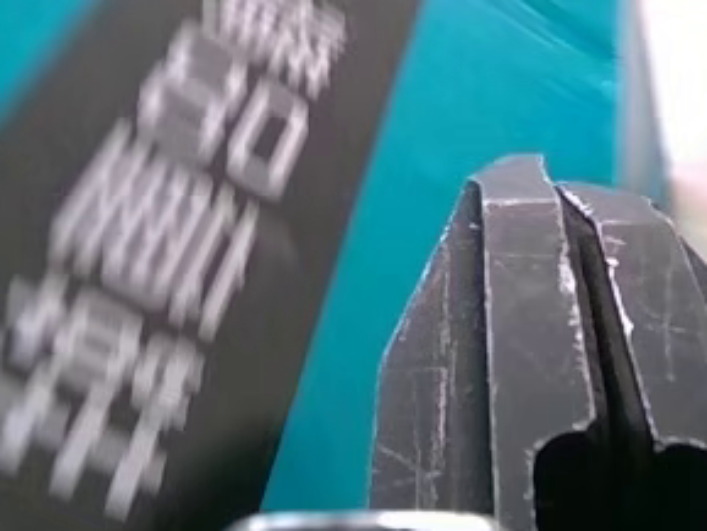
Between the surface at (395, 101) and the surface at (59, 219), which is nearer the lens?
Answer:
The surface at (59, 219) is in front.
I'd like the distance from the camera to the surface at (463, 214).
Answer:
The depth is 9.1 centimetres.
farther from camera: the surface at (598, 50) than the surface at (598, 524)?
Answer:
Yes.
What's the depth to the surface at (108, 37)?
Answer:
11.6 centimetres.
Looking at this photo, what's the depth of the surface at (576, 483)?
Answer:
Somewhere near 6.2 centimetres.
